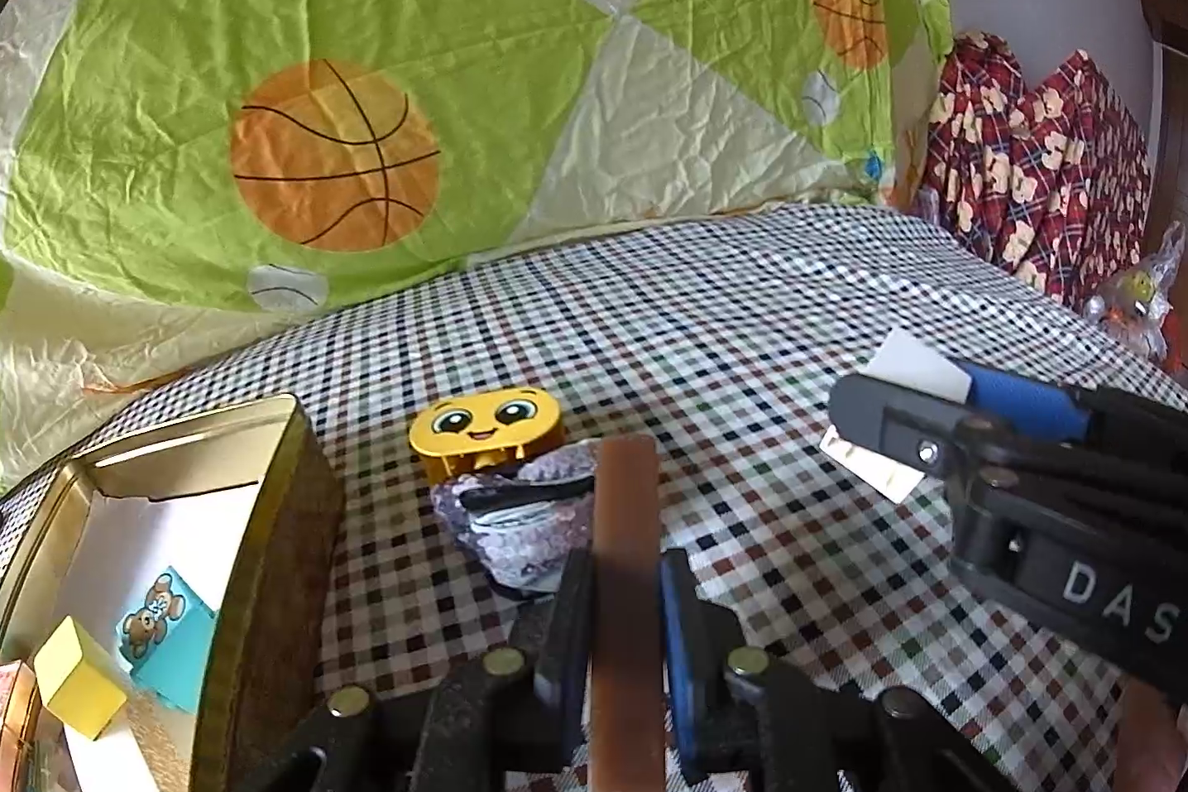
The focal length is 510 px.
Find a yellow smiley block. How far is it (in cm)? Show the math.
Position in the image: (486, 429)
Endpoints: (414, 449), (559, 408)
Size in the image = sqrt((559 - 414)^2 + (449 - 408)^2) = 151 px
Actual size ≈ 5.9 cm
Distance = focal length * actual size / size in the image = 510 * 5.9 / 151 = 19.9 cm
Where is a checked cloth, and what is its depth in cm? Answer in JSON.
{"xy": [711, 339], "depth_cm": 29.0}
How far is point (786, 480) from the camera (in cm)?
20.3
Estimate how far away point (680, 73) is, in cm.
36.1
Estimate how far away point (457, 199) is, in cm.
34.1
